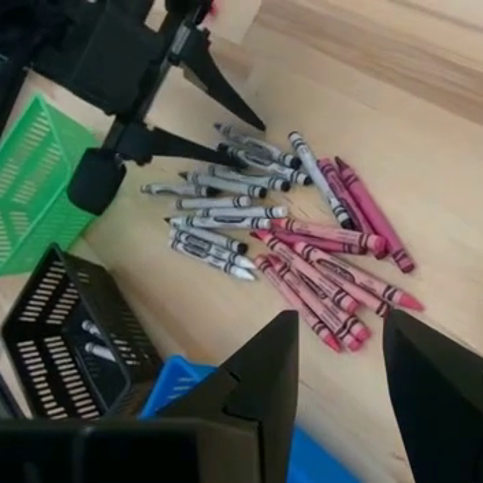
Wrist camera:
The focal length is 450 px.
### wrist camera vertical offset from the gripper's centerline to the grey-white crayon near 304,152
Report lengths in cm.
up 1.0

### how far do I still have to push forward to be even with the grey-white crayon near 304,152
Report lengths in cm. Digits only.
22.0

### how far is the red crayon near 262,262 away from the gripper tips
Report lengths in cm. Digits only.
21.4

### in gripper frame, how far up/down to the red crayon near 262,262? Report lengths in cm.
down 6.5

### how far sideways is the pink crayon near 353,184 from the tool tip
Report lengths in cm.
right 2.2

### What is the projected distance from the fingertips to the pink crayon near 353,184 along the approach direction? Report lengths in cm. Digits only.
19.1

